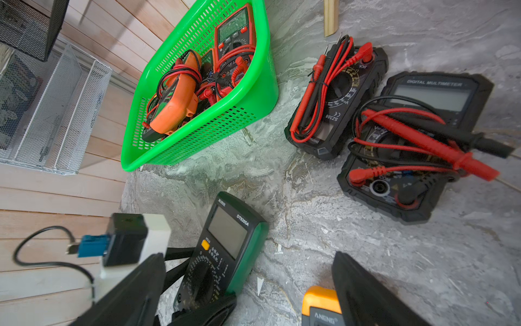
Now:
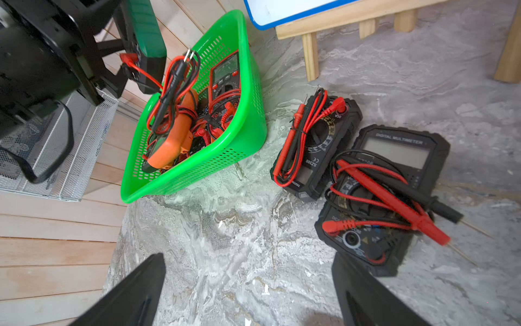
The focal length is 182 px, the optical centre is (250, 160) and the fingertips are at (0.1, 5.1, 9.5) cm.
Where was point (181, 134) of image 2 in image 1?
[187, 95]
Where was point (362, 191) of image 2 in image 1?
[391, 140]
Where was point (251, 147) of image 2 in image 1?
[262, 108]
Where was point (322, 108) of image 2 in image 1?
[346, 57]
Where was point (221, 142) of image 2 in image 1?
[231, 98]
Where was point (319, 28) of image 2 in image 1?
out of view
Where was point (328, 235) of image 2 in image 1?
[353, 185]
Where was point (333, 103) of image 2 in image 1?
[359, 51]
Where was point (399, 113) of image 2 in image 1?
[430, 62]
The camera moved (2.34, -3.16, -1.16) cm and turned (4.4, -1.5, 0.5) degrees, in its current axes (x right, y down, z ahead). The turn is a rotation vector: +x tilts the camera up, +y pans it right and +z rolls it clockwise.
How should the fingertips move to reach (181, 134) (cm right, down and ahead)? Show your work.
Same point in image 1: (187, 95)
Lens distortion: small, but non-square pixels can throw off triangulation
Depth by eye ≈ 31.6 cm
Right of the camera ≈ -11.9 cm
Down from the camera ≈ -4.2 cm
Offset = (right, down, depth) - fingertips = (-11.9, -4.2, 31.6) - (0.1, 5.1, 9.5) = (-12.0, -9.3, 22.1) cm
Is that point where the fingertips would close? no
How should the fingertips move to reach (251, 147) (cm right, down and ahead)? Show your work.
Same point in image 1: (262, 108)
Lens distortion: small, but non-square pixels can throw off triangulation
Depth by eye ≈ 28.8 cm
Right of the camera = (x - centre x) × depth / focal length = (251 - 250) × 28.8 / 182 = 0.2 cm
Down from the camera = (y - centre y) × depth / focal length = (147 - 160) × 28.8 / 182 = -2.1 cm
Offset = (right, down, depth) - fingertips = (0.2, -2.1, 28.8) - (0.1, 5.1, 9.5) = (0.1, -7.2, 19.3) cm
Is that point where the fingertips would close? no
